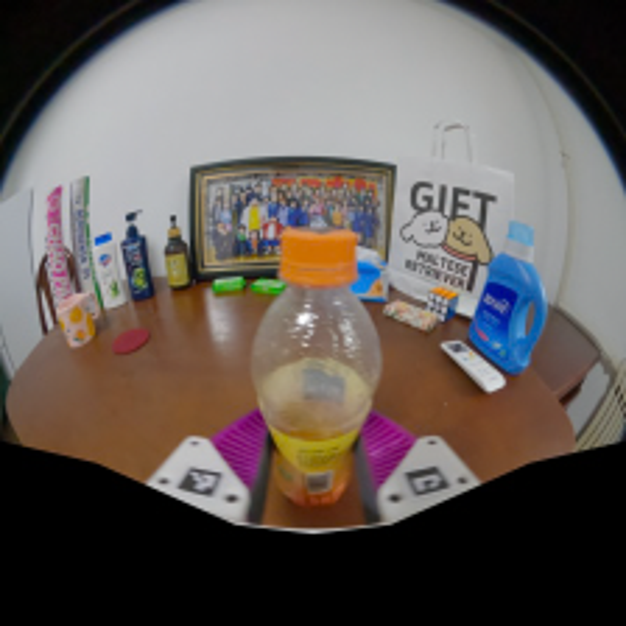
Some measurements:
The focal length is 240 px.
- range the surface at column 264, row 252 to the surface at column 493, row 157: 103 cm.
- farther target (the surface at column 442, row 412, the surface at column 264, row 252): The surface at column 264, row 252.
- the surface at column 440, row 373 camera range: 32 cm.
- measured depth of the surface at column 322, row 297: 8 cm.
